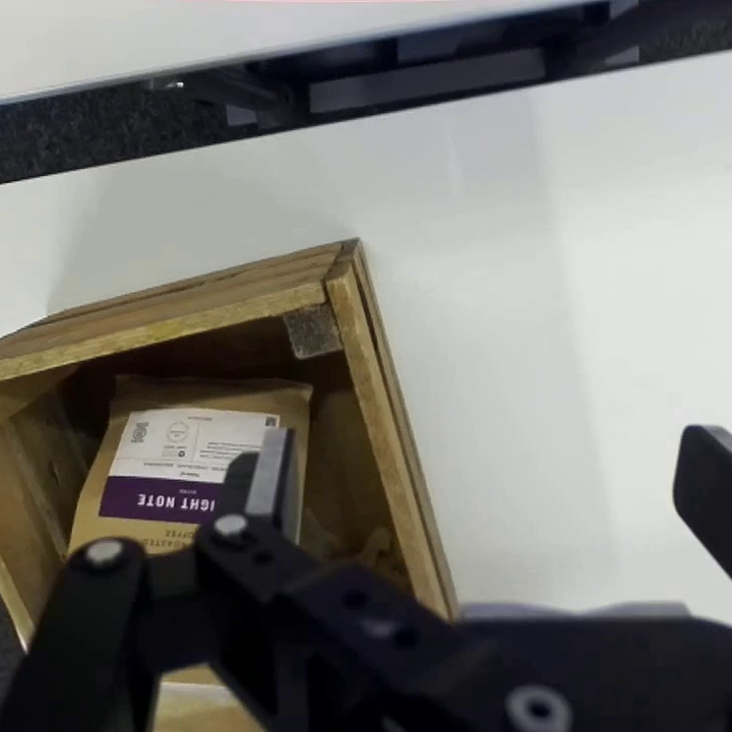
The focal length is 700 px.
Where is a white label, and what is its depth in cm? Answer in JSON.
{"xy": [182, 443], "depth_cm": 41.0}
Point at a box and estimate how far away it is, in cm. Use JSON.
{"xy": [246, 342], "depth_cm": 45.8}
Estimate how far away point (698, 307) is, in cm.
43.7
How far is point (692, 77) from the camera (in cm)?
39.9
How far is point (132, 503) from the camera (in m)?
0.39
